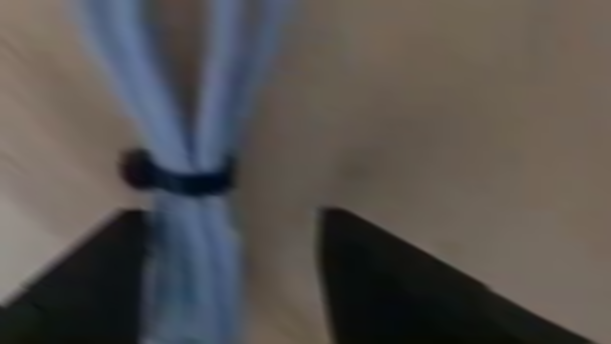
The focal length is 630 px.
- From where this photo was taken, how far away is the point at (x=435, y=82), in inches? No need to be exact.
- 4 inches
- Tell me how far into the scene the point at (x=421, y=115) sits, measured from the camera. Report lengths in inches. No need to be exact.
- 4 inches
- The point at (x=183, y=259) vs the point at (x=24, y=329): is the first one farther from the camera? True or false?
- true
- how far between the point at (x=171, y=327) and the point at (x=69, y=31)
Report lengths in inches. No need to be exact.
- 2 inches
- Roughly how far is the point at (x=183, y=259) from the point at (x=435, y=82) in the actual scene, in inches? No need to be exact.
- 2 inches
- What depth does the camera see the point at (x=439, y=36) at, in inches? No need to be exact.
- 4 inches
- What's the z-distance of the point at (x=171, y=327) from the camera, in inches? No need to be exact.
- 5 inches
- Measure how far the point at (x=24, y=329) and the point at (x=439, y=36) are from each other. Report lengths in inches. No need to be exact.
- 3 inches
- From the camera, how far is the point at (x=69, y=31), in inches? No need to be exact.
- 4 inches
